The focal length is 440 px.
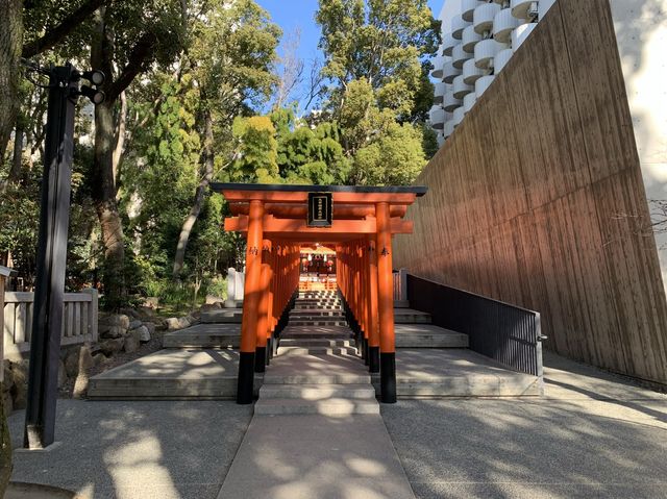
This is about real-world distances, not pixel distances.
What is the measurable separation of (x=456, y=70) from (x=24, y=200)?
3201cm

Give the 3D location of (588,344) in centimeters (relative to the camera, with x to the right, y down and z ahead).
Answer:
(407, 151, 696)

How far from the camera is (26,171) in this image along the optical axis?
1513 centimetres

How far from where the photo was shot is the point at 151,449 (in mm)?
3914

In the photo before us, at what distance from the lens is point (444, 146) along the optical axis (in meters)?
13.5

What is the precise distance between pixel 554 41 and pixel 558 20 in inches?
12.0

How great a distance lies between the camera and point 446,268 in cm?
1362

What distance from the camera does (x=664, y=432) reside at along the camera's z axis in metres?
4.32

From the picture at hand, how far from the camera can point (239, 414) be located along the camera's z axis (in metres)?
5.04

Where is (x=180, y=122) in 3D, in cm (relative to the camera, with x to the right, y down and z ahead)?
(-593, -494, 1695)

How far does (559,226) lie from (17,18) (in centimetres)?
768

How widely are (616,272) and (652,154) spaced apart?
5.48ft

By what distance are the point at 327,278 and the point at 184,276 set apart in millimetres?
6008

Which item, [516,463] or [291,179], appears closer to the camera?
[516,463]

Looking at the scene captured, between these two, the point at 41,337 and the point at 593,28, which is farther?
the point at 593,28

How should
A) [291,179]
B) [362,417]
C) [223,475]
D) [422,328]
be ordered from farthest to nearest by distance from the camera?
[291,179]
[422,328]
[362,417]
[223,475]

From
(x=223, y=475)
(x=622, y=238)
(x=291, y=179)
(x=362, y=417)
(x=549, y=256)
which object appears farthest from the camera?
(x=291, y=179)

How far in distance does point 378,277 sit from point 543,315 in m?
4.30

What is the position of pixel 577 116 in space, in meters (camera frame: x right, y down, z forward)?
(3.77, -2.06, 6.73)

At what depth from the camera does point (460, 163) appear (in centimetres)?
1212

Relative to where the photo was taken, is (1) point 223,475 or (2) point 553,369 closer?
(1) point 223,475

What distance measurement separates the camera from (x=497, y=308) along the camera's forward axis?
727 centimetres

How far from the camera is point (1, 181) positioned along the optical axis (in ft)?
39.2
